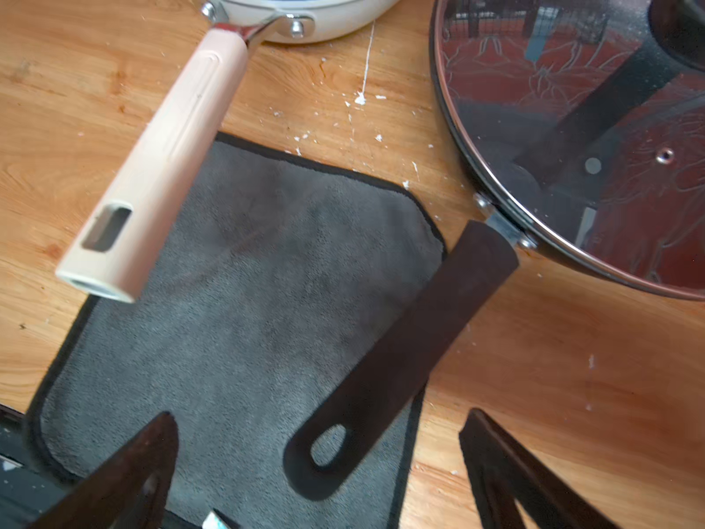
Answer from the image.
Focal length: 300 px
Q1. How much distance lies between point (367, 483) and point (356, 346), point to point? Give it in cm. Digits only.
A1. 9.4

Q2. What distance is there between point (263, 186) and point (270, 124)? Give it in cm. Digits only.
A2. 6.4

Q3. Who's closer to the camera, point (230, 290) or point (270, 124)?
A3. point (230, 290)

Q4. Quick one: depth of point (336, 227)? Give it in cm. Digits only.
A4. 26.9

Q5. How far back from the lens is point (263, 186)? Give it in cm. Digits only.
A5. 26.9

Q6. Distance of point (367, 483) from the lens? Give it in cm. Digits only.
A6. 22.9

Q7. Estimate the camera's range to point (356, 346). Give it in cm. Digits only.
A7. 24.9

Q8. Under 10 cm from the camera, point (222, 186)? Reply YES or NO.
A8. NO.

